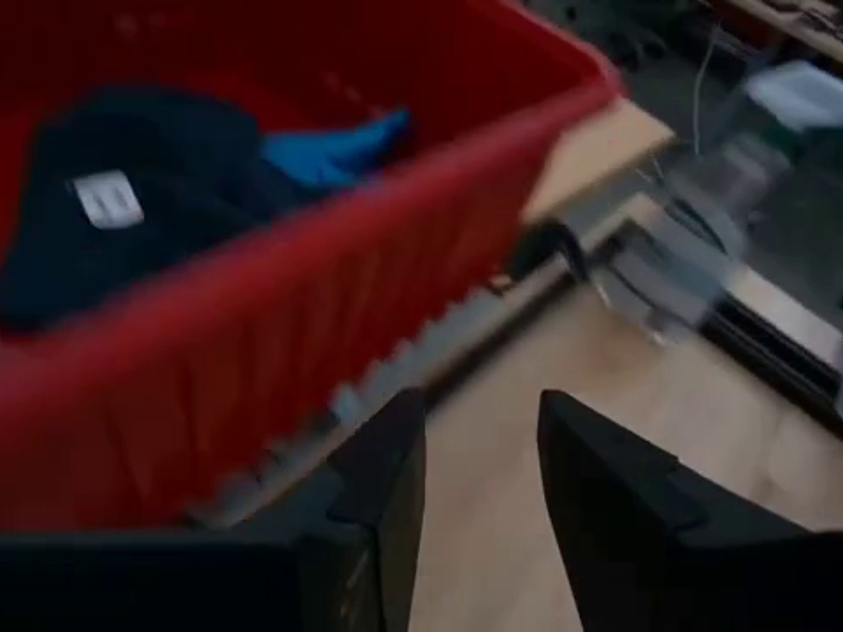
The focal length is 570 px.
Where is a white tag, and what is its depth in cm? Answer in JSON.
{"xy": [106, 192], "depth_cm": 39.5}
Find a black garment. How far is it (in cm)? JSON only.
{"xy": [171, 137], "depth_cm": 42.8}
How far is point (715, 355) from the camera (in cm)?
60.8
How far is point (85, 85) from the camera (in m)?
0.48
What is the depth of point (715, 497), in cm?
6.6
